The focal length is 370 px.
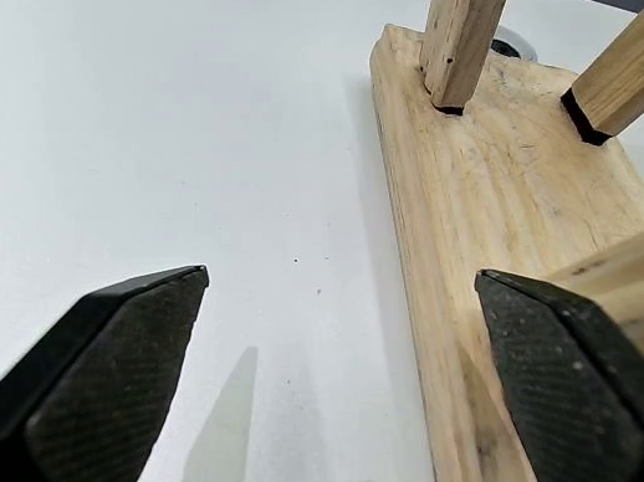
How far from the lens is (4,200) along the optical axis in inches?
5.67

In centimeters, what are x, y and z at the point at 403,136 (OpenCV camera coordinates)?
(3.8, -4.9, 17.5)

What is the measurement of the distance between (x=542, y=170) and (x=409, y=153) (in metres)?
0.069

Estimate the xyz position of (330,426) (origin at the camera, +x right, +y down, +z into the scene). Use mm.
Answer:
(3, 62, 122)

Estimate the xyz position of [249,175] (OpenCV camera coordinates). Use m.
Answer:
(-0.032, -0.029, 0.173)

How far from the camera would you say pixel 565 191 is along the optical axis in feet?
0.567

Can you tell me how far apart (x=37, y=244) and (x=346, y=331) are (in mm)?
112

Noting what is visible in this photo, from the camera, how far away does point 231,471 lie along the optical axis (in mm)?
110

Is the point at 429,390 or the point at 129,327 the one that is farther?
the point at 429,390

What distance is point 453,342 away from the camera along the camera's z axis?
0.391ft

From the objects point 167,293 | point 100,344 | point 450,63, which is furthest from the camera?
point 450,63

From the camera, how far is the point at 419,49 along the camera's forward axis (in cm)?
20.3

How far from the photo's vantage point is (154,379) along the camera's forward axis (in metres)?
0.078

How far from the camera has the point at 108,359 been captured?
6.5 cm

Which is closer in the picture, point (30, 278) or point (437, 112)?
point (30, 278)

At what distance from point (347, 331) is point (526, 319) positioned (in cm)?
7.9

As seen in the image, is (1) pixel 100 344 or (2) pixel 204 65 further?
(2) pixel 204 65

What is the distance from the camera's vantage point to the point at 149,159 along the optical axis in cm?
16.6

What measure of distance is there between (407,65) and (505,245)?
10.7 cm

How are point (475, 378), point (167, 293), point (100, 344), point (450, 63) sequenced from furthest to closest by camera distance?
point (450, 63) > point (475, 378) > point (167, 293) > point (100, 344)

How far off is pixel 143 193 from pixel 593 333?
0.155m

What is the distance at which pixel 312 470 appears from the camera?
114 mm

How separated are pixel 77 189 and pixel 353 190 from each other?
0.112 meters
